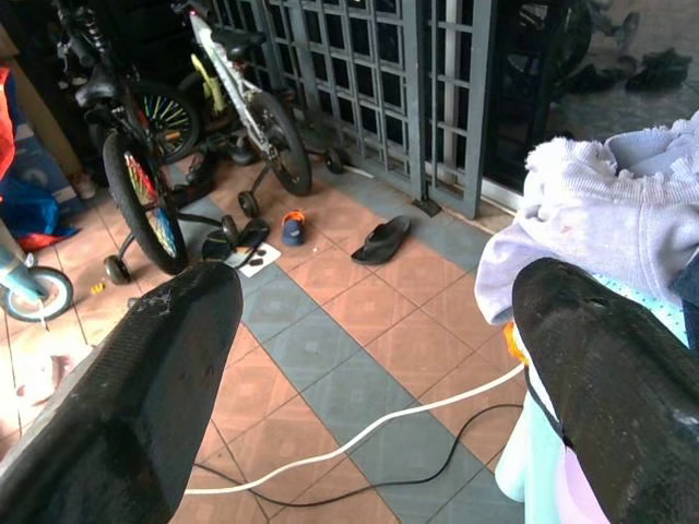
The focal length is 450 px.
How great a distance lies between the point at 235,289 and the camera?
0.311 feet

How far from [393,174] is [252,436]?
89.0 cm

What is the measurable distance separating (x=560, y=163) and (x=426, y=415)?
70.8 cm

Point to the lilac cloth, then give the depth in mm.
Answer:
[612,206], 285 mm

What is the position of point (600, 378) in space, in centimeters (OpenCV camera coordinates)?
(4.0, 1.9, 7.1)

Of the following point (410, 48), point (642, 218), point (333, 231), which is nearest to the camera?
point (642, 218)

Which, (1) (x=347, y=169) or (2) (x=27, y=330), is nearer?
(2) (x=27, y=330)

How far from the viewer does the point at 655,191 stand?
0.286 metres

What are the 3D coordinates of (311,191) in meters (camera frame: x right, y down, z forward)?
(-0.151, -0.243, 1.528)

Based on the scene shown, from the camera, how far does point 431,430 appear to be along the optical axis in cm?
89.8

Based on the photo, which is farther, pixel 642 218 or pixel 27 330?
pixel 27 330

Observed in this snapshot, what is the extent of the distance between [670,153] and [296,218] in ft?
3.740

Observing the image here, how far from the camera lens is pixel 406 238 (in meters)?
1.295

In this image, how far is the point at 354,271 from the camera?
1234mm

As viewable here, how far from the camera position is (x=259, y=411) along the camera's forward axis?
98.7 centimetres

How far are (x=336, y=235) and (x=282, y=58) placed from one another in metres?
0.805

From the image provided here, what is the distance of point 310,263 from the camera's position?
128.6 centimetres

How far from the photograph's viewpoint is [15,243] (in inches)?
57.42
